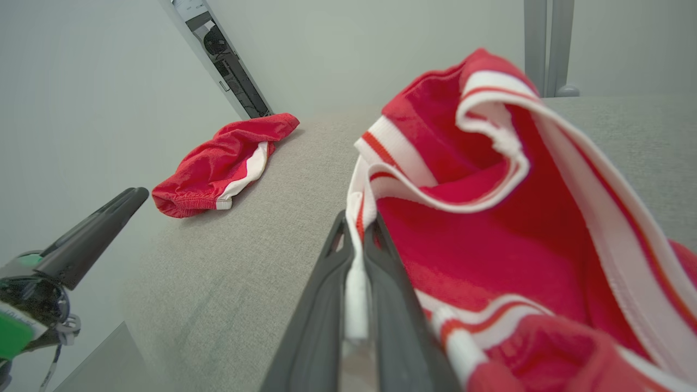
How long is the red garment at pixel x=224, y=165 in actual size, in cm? 24.2
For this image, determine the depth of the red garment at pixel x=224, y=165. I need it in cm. 45.0
